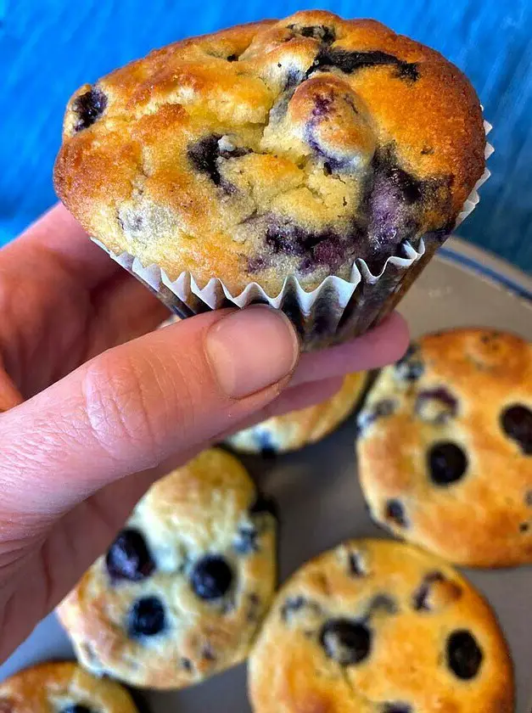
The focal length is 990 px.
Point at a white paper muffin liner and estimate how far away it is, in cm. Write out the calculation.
Location: (316, 305)
Endpoints: (170, 308), (473, 210)
Size in pixels = √((473 − 170)² + (308 − 210)²) = 318 px
Physical size ≈ 5.5 cm
Depth = focal length × physical size / size in pixels = 990 × 5.5 / 318 = 17.1 cm
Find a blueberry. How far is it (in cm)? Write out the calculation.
Location: (362, 62)
Endpoints: (316, 57), (417, 67)
Size in pixels = √((417 − 316)² + (67 − 57)²) = 101 px
Physical size ≈ 1.7 cm
Depth = focal length × physical size / size in pixels = 990 × 1.7 / 101 = 16.7 cm
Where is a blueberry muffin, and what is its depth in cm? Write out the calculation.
Location: (275, 153)
Endpoints: (58, 170), (482, 136)
Size in pixels = √((482 − 58)² + (170 − 136)²) = 425 px
Physical size ≈ 6.9 cm
Depth = focal length × physical size / size in pixels = 990 × 6.9 / 425 = 16.1 cm
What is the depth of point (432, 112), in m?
0.160
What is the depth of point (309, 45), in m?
0.163
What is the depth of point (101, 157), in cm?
16.1
